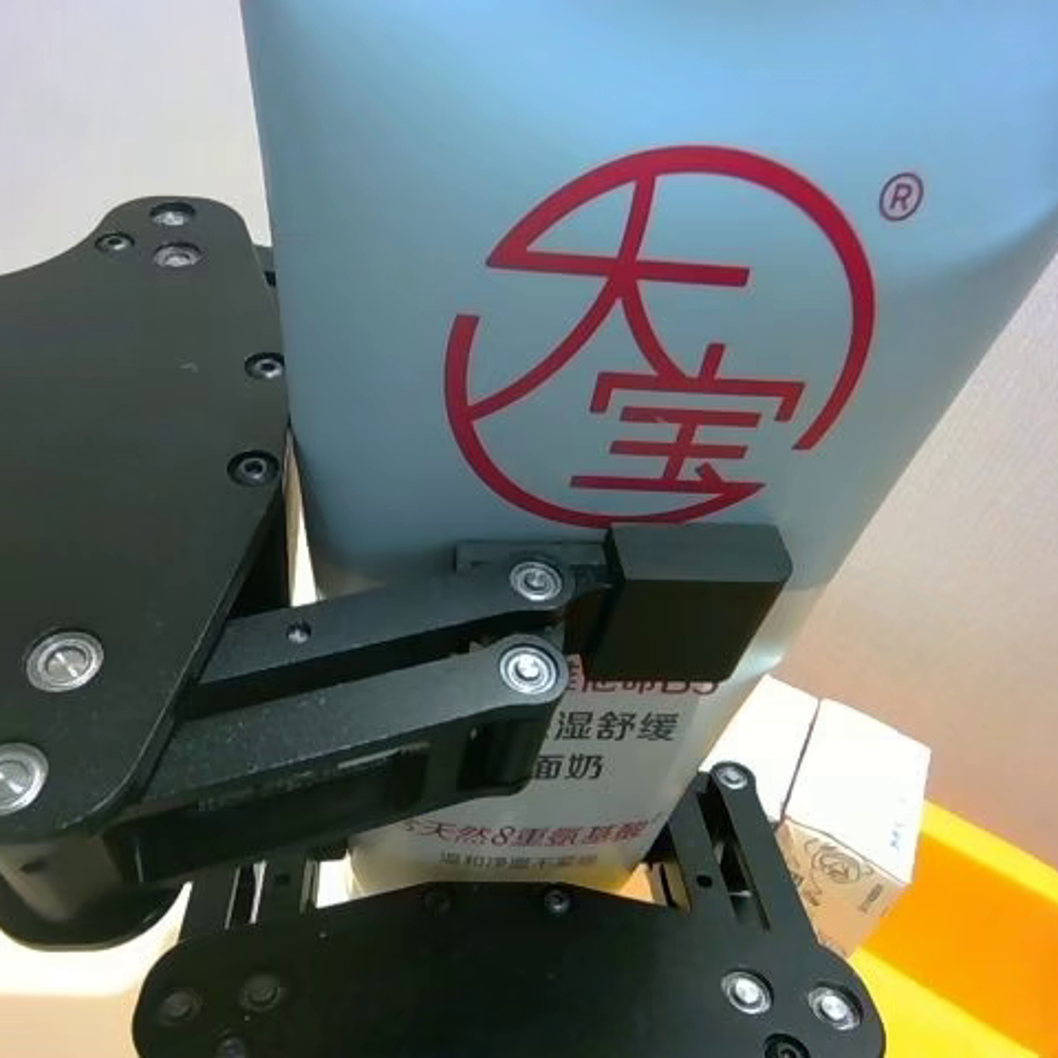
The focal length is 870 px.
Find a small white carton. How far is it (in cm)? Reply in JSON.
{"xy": [849, 827], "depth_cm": 25.0}
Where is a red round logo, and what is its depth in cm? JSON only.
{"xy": [688, 413], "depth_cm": 7.6}
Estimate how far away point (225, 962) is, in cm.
11.1
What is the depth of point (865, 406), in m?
0.08
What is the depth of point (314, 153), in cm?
6.7
